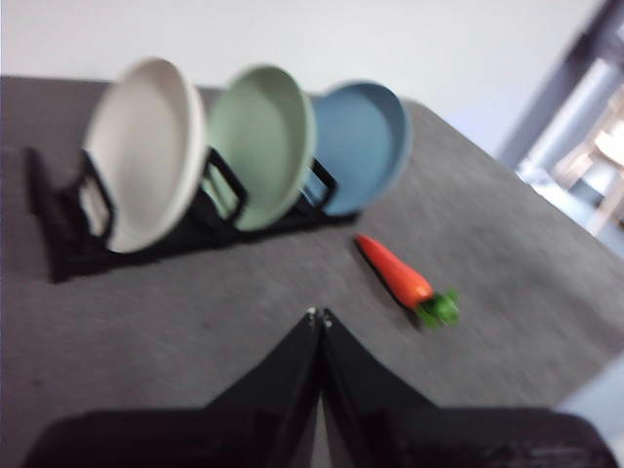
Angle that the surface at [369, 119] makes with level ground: 65 deg
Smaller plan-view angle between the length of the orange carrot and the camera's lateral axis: 53 deg
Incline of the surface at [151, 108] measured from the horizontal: 72 deg
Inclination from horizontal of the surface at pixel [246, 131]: 69 deg
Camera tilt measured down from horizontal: 37 deg
